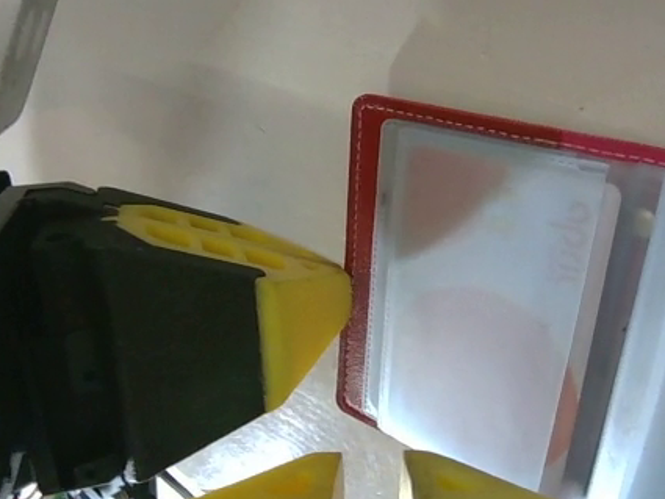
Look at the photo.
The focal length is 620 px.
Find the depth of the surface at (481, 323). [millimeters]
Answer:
153 mm
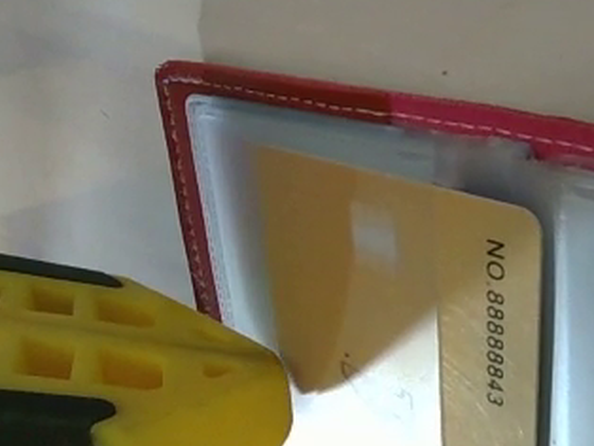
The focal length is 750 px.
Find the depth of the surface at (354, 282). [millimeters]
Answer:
119 mm
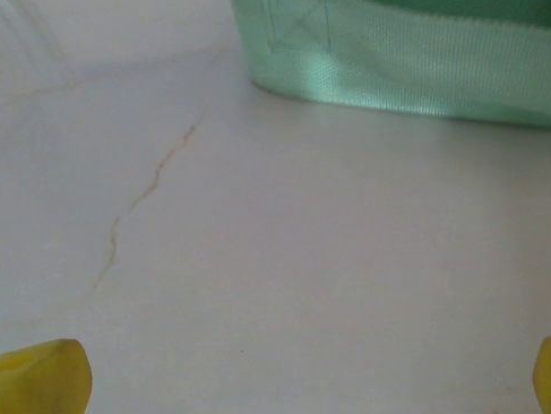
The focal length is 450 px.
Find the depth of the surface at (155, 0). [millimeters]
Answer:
327 mm
